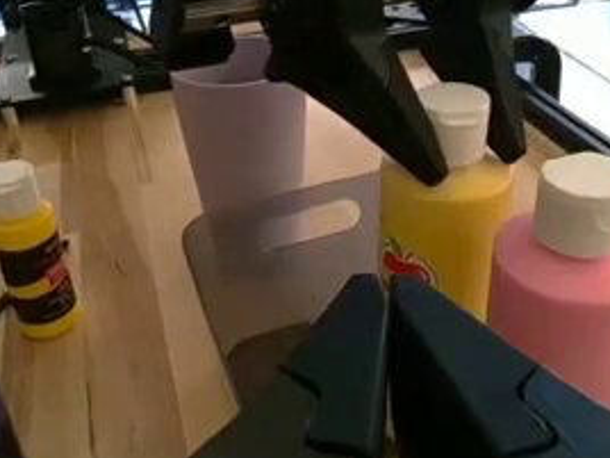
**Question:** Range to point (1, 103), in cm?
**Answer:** 65.1 centimeters.

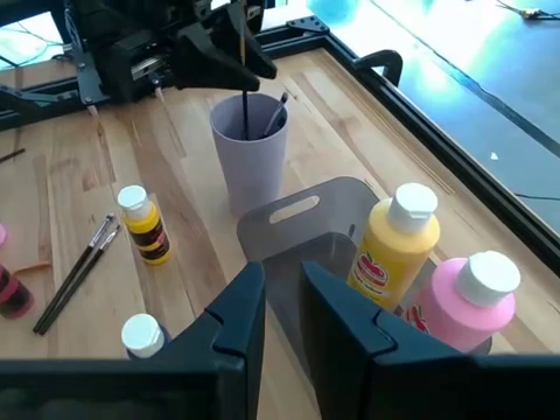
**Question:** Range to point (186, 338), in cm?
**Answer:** 6.1 centimeters.

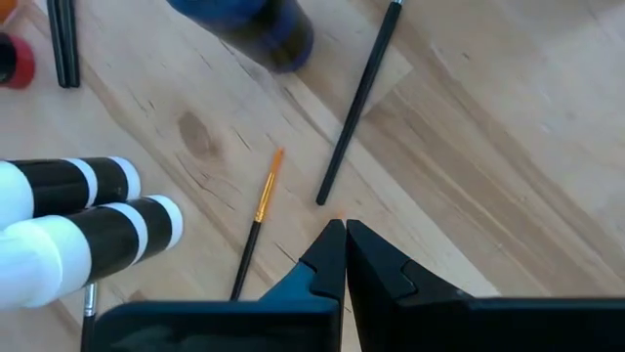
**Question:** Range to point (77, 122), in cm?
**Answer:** 19.6 centimeters.

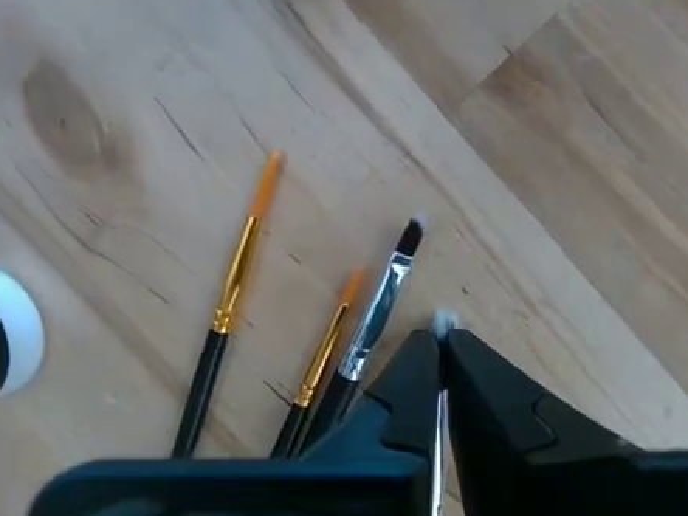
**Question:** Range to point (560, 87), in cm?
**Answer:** 9.7 centimeters.

